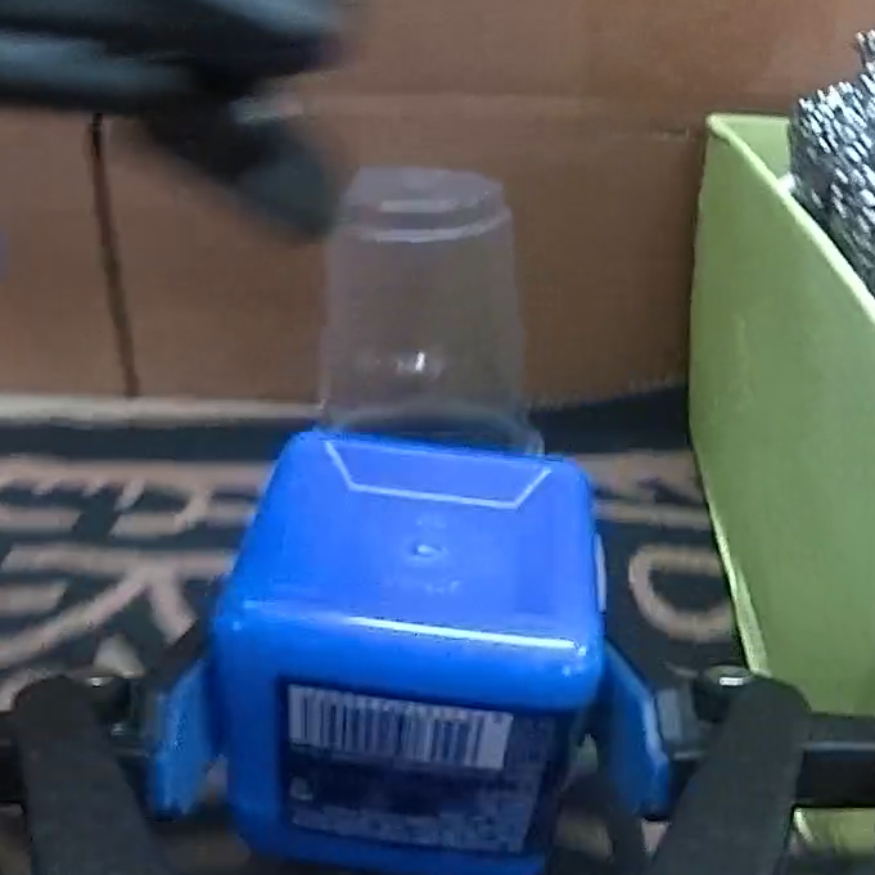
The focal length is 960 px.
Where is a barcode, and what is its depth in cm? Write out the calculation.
Location: (389, 731)
Opposite edges: (290, 716), (508, 745)
Apparent size = √((508 − 290)² + (745 − 716)²) = 220 px
Real size ≈ 2.5 cm
Depth = focal length × real size ÷ apparent size = 960 × 2.5 ÷ 220 = 10.9 cm
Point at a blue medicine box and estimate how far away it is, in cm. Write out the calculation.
Location: (404, 637)
Opposite edges: (210, 634), (602, 682)
Apparent size = √((602 − 210)² + (682 − 634)²) = 395 px
Real size ≈ 4.4 cm
Depth = focal length × real size ÷ apparent size = 960 × 4.4 ÷ 395 = 10.7 cm
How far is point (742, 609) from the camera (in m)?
0.18
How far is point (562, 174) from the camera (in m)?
0.24
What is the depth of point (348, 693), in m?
0.10
